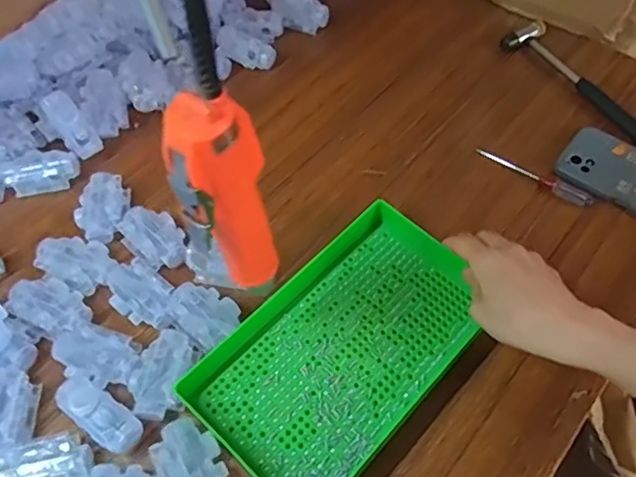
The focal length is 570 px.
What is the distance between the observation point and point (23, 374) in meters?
0.480

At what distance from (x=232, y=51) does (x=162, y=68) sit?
3.26 inches

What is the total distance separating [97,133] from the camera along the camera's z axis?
614 millimetres

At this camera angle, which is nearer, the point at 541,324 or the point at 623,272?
the point at 541,324

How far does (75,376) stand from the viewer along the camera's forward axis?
47.4cm

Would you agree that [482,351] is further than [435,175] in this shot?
No

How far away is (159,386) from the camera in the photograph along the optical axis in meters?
0.460

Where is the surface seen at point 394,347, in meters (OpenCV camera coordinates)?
(0.065, 0.092, 0.479)

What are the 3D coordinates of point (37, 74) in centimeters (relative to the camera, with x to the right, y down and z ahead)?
(-30.3, -17.9, 64.4)

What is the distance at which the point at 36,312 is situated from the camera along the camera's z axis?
501 mm

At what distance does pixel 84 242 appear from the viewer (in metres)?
0.549

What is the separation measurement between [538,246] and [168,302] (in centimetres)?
34.8

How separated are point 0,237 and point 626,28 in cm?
75.8

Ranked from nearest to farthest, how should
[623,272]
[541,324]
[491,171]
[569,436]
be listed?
[541,324] → [569,436] → [623,272] → [491,171]

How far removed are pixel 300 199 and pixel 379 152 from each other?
10.8cm

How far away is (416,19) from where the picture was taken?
736 millimetres

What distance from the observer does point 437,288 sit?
19.90 inches

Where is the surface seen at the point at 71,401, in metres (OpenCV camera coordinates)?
(-0.182, 0.121, 0.441)

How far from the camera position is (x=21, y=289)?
514 millimetres

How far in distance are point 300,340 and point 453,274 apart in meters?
0.148

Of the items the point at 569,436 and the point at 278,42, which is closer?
the point at 569,436

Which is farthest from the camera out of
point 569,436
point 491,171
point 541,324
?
point 491,171

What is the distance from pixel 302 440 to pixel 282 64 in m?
0.438
